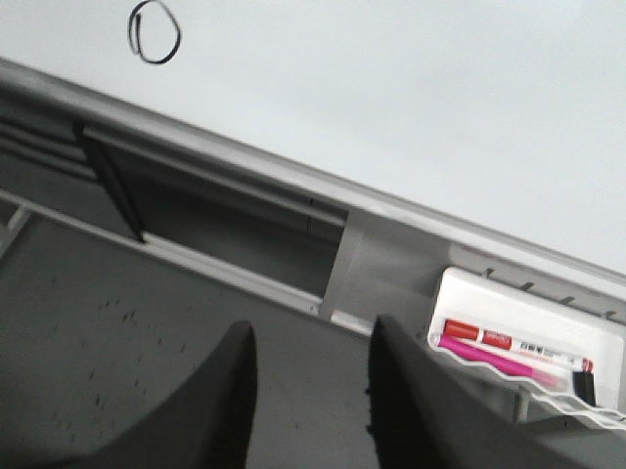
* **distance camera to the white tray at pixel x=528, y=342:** 474 millimetres
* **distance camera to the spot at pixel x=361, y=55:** 315 millimetres
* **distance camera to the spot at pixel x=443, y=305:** 484 millimetres
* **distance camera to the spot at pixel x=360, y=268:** 558 millimetres
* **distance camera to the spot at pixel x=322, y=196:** 376 millimetres
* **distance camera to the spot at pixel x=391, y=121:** 332 millimetres
